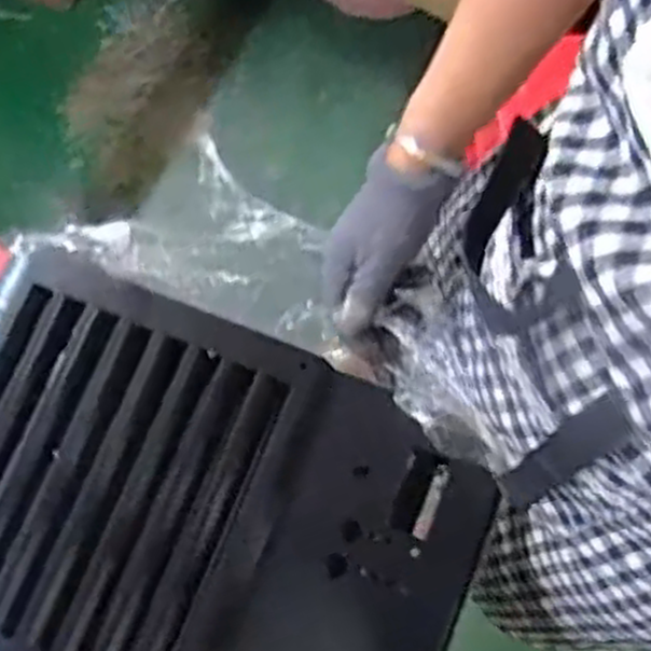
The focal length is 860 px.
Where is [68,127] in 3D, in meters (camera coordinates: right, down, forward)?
(-0.472, -0.352, 1.557)

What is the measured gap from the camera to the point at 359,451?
23.75 inches

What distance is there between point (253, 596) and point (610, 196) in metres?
0.342

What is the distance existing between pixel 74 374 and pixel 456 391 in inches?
10.71

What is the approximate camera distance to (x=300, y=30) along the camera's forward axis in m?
1.619

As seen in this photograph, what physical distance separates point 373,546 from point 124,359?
0.709 ft

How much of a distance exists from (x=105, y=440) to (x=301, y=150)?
1.185m

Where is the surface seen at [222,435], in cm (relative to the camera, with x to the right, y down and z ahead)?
(-7.3, 7.8, 58.2)

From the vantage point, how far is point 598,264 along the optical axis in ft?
1.059

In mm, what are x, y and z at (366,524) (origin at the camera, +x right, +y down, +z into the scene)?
(27, 140, 589)

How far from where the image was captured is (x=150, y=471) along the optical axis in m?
0.572

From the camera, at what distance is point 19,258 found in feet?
1.946

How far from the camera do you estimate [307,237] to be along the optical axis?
0.667m

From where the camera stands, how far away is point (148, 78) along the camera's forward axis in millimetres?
1586

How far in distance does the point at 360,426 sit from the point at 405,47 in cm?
124.7

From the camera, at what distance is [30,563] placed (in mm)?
538

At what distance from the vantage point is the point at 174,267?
63.2 cm
